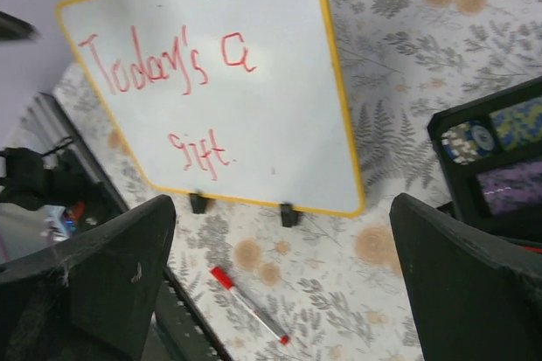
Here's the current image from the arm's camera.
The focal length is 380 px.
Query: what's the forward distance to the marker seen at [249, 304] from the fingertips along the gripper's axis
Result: The marker seen at [249, 304]: 3.3 in.
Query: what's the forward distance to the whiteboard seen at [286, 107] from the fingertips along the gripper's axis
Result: The whiteboard seen at [286, 107]: 7.6 in.
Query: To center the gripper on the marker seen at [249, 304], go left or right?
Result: I'd say left.
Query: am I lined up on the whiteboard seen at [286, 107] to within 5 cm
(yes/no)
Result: No
